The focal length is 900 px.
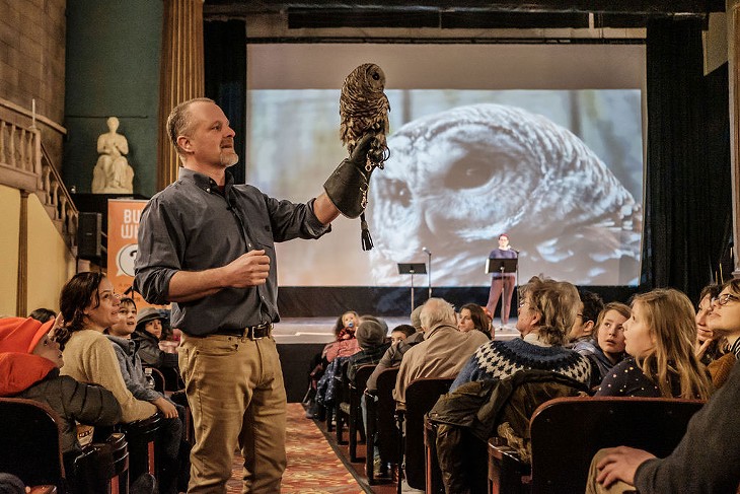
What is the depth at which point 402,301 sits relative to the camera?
42.1 feet

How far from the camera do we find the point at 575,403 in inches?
81.8

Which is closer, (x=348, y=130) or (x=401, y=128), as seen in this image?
(x=348, y=130)

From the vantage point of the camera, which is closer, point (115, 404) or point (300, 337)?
point (115, 404)

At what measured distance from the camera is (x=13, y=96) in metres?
11.1

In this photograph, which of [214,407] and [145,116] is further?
[145,116]

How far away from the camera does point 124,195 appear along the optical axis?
38.1 ft

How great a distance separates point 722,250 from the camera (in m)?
12.7

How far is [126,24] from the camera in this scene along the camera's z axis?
41.0ft

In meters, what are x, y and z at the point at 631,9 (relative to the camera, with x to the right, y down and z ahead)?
(3.37, -3.06, 11.59)

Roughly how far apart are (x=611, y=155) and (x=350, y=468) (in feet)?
28.4

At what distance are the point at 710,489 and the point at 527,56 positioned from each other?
12.6 m

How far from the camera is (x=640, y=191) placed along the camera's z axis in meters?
13.1

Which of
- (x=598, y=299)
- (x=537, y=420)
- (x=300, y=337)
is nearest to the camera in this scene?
(x=537, y=420)

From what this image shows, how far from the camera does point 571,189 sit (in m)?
12.8

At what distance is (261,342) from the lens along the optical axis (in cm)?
230

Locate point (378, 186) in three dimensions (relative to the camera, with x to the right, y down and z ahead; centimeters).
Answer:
(12, -87, 1277)

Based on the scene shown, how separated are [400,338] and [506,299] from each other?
5374mm

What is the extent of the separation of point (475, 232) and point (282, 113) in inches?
130

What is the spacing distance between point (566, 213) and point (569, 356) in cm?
997

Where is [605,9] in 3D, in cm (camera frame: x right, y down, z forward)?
(302, -304, 1150)

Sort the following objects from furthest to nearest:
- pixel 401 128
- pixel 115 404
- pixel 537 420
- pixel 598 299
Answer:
pixel 401 128 → pixel 598 299 → pixel 115 404 → pixel 537 420

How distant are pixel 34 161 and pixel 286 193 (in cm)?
370
